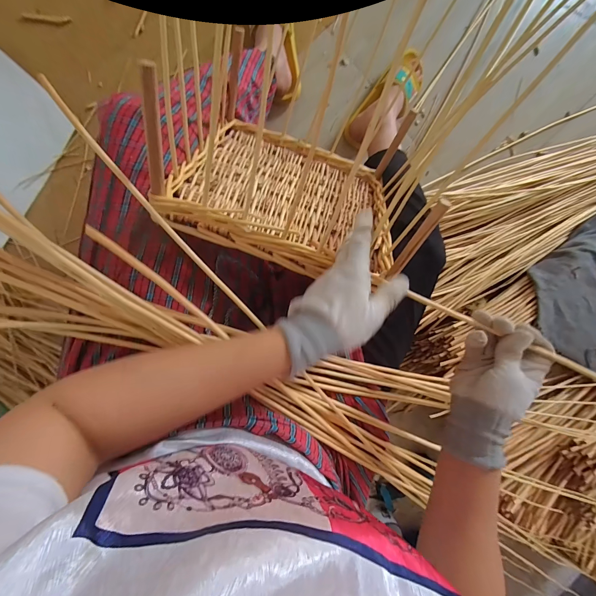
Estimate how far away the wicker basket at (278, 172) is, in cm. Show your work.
Endpoints: (143, 117), (437, 220)
Real size ≈ 45.2 cm
Apparent size = sqrt((437 - 143)^2 + (220 - 117)^2) = 312 px
Focal length ≈ 300 px
Distance from the camera = focal length * real size / apparent size = 300 * 45.2 / 312 = 43.5 cm
